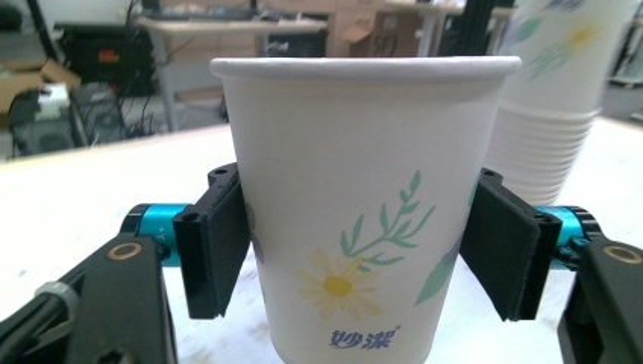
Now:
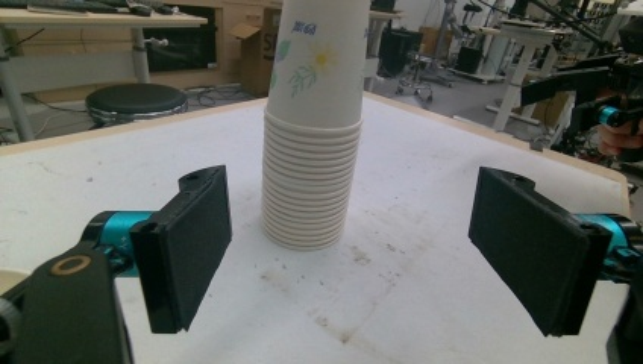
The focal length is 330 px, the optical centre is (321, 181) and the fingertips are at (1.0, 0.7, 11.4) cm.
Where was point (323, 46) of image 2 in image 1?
[588, 21]
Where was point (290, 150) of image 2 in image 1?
[520, 139]
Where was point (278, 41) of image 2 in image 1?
[519, 20]
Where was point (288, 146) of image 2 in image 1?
[520, 134]
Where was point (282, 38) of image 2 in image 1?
[528, 17]
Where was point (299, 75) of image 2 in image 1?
[546, 55]
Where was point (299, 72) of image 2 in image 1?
[547, 52]
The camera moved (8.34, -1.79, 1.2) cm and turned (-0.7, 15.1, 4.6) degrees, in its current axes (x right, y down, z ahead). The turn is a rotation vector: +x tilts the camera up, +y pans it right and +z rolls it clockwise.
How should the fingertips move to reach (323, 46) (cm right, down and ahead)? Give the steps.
Same point in image 1: (588, 21)
Lens distortion: small
With the camera's turn undone = (588, 21) rotated by (0.7, -15.1, -4.6) degrees = (457, 25)
Disparity in x = 457 - 323 = 134 px
Pixels from centre = 457 - 321 = 136 px
Depth = (focal length · move right - pixels from centre · move ahead) / disparity = (330 · 8.34 - 136 · 1.2) / 134 = (2752.2 - 163.2) / 134 = 2589 / 134 = 19.3 cm
Right of the camera = (x - centre x) · depth / focal length = (323 - 321) · 19.3 / 330 = 0.1 cm
Down from the camera = (y - centre y) · depth / focal length = (46 - 181) · 19.3 / 330 = -7.9 cm
From the fingertips = (right, down, depth) - fingertips = (0.1, -7.9, 19.3) - (1.0, 0.7, 11.4) = (-0.9, -8.6, 7.9) cm
Would the fingertips close on that exact spot? no
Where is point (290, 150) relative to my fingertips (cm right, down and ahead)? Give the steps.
Same point in image 1: (520, 139)
Lens distortion: small
With the camera's turn undone = (520, 139) rotated by (0.7, -15.1, -4.6) degrees = (412, 129)
Disparity in x = 412 - 290 = 122 px
Pixels from centre = 412 - 321 = 91 px
Depth = (focal length · move right - pixels from centre · move ahead) / disparity = (330 · 8.34 - 91 · 1.2) / 122 = (2752.2 - 109.2) / 122 = 2643 / 122 = 21.7 cm
Right of the camera = (x - centre x) · depth / focal length = (290 - 321) · 21.7 / 330 = -2.0 cm
Down from the camera = (y - centre y) · depth / focal length = (150 - 181) · 21.7 / 330 = -2.0 cm
From the fingertips = (right, down, depth) - fingertips = (-2.0, -2.0, 21.7) - (1.0, 0.7, 11.4) = (-3.0, -2.7, 10.3) cm
Would the fingertips close on that exact spot? no
